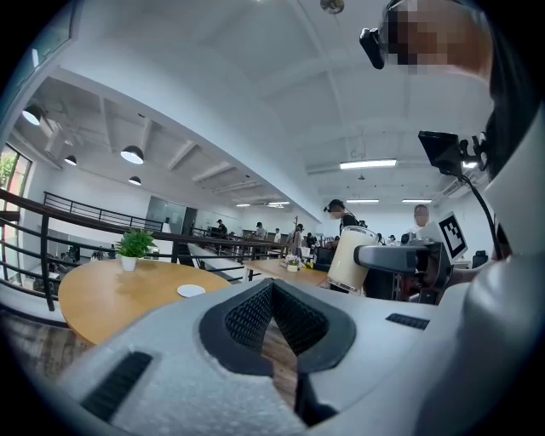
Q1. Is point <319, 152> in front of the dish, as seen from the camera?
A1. no

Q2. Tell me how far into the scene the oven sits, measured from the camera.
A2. This photo doesn't show any oven.

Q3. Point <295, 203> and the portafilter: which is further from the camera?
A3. I can't see the portafilter here.

